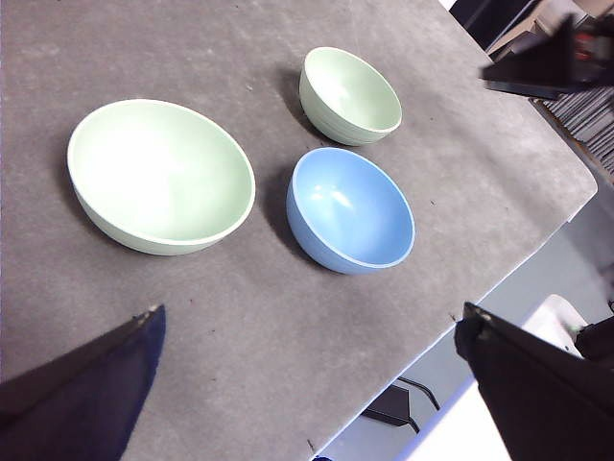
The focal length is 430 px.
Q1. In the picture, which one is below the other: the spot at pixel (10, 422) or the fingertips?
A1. the spot at pixel (10, 422)

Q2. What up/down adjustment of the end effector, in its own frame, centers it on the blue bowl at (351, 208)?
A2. down: 7.1 cm

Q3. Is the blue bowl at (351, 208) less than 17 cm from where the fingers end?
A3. no

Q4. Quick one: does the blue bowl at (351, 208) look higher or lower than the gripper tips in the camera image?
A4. higher

